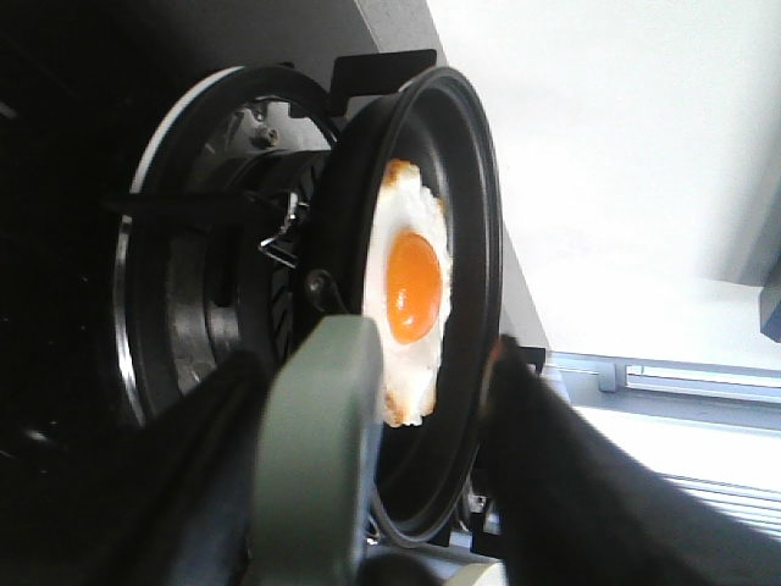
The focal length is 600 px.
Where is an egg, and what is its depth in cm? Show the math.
Location: (408, 261)
Edge pixels: (400, 425), (413, 163)
Size in pixels = sqrt((413 - 400)^2 + (425 - 163)^2) = 262 px
Physical size: about 9.7 cm
Distance = focal length * physical size / size in pixels = 600 * 9.7 / 262 = 22.2 cm
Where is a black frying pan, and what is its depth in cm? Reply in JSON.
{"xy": [430, 125], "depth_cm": 23.9}
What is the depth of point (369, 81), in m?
0.269
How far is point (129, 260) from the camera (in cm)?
18.0
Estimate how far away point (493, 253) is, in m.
0.289
